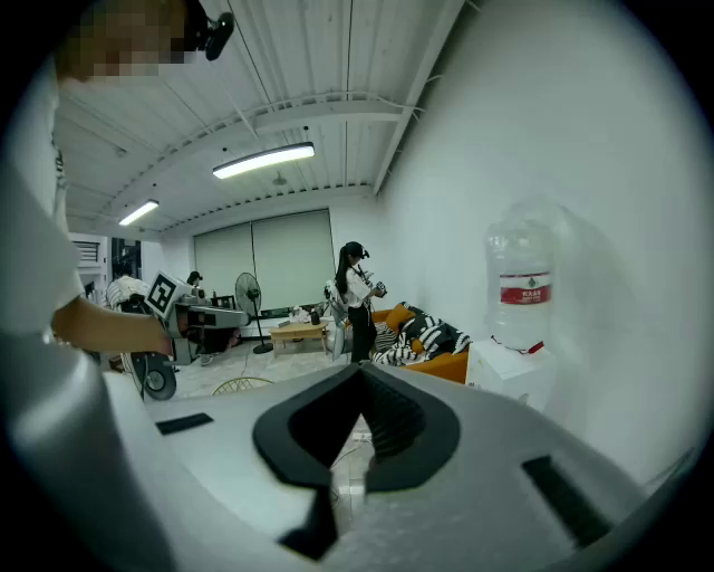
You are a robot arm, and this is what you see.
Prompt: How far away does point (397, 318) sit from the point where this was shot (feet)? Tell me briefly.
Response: From where the picture was taken, point (397, 318) is about 7.4ft away.

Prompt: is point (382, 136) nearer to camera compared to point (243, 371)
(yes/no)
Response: yes

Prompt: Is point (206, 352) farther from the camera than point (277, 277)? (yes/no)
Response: no

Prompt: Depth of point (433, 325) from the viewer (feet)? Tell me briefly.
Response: The estimated depth of point (433, 325) from the camera is 4.5ft.

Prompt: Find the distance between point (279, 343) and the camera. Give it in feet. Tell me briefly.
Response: Point (279, 343) is at a depth of 10.3ft.

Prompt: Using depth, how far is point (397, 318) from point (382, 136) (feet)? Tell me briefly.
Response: The direct distance between point (397, 318) and point (382, 136) works out to 8.0ft.

